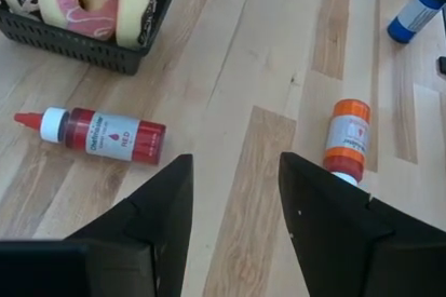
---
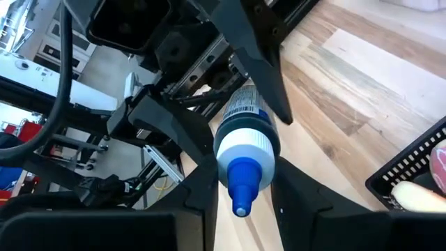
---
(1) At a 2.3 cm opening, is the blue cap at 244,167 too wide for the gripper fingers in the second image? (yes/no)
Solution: No
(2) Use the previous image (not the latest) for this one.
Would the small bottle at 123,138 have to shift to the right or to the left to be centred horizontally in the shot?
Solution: Right
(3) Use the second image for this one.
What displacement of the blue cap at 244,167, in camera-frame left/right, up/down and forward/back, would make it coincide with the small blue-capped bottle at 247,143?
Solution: 0.2 cm right, 0.9 cm up, 0.6 cm forward
